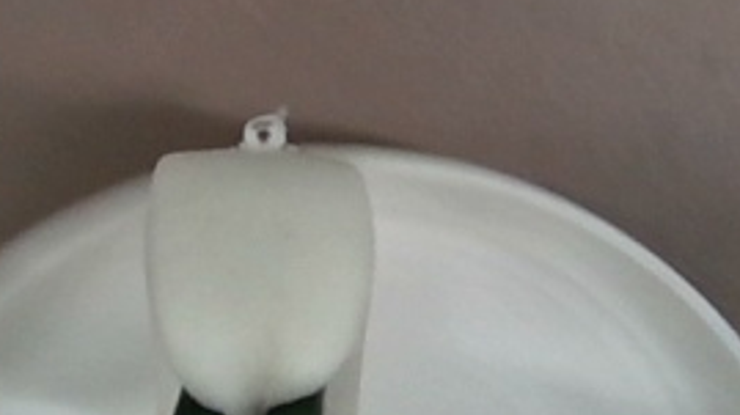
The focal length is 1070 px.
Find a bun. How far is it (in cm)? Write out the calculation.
Location: (257, 273)
Endpoints: (149, 270), (370, 270)
Size in the image = 370 − 149 = 221 px
Real size ≈ 3.0 cm
Depth = focal length × real size ÷ size in the image = 1070 × 3.0 ÷ 221 = 14.5 cm
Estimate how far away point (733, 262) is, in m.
0.23
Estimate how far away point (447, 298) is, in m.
0.21
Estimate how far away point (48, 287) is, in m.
0.20
